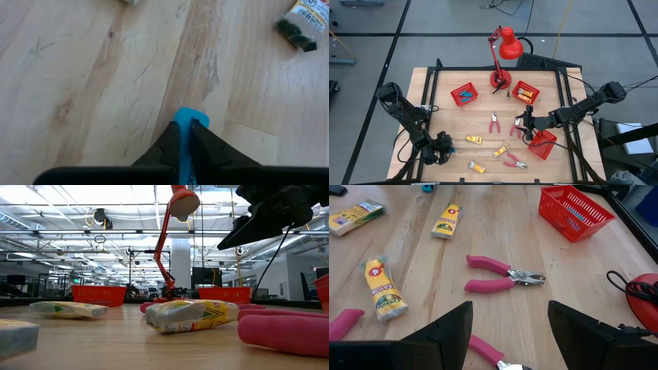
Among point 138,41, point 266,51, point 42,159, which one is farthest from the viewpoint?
point 266,51

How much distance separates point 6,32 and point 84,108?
5.5cm

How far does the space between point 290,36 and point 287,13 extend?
0.057ft

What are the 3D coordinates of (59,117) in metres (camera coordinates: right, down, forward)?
(-0.055, 0.013, 0.092)

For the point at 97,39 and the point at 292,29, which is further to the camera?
the point at 292,29

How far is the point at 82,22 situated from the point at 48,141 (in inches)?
2.66

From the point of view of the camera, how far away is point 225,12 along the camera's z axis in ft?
0.42

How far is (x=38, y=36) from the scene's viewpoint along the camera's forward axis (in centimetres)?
9.6

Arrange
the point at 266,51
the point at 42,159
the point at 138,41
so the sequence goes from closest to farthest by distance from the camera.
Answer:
the point at 42,159
the point at 138,41
the point at 266,51

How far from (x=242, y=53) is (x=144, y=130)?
88 mm

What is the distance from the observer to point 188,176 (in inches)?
3.63

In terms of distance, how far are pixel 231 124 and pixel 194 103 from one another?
0.03m

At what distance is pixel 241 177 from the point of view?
4.2 centimetres

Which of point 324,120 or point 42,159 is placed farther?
point 324,120

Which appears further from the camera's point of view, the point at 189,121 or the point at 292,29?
the point at 292,29

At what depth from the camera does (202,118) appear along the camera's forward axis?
106 millimetres

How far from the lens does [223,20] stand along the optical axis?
0.417 ft

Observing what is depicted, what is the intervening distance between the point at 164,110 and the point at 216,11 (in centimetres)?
8.1

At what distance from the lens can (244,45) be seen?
12.8 cm

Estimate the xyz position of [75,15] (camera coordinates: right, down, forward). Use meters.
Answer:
(-0.051, -0.043, 0.102)

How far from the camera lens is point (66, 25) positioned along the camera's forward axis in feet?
0.33

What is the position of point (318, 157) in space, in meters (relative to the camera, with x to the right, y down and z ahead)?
(0.115, 0.048, 0.129)

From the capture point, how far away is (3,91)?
0.09 meters
